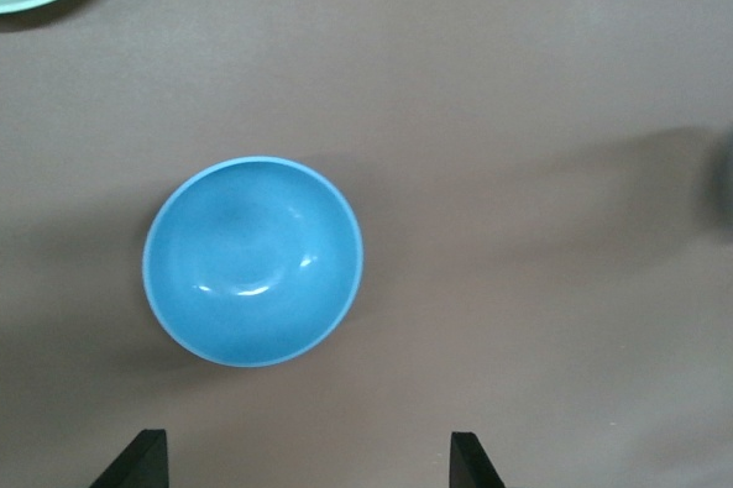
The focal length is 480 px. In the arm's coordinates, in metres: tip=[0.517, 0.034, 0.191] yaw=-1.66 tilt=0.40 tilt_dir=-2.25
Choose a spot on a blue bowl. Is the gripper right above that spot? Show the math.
Blue bowl: pixel (254, 255)
Where the gripper would land: (235, 274)
Offset right in the image ≈ 0.014 m
Offset up in the image ≈ 0.012 m
Image right, in the arm's axes = (cos(yaw), sin(yaw)) = (cos(-1.66), sin(-1.66)) = (-0.089, -0.996)
Image up, in the arm's axes = (-sin(yaw), cos(yaw)) = (0.996, -0.089)
Move = offset right × image right + offset up × image up = 0.014 × (-0.089, -0.996) + 0.012 × (0.996, -0.089) = (0.011, -0.015) m
Goal = tip + move = (0.517, 0.034) + (0.011, -0.015) = (0.528, 0.019) m
Length of the move = √(0.011² + (-0.015)²) = 0.019 m
Lined up (within 0.02 m)? 0.019 < 0.02, so yes
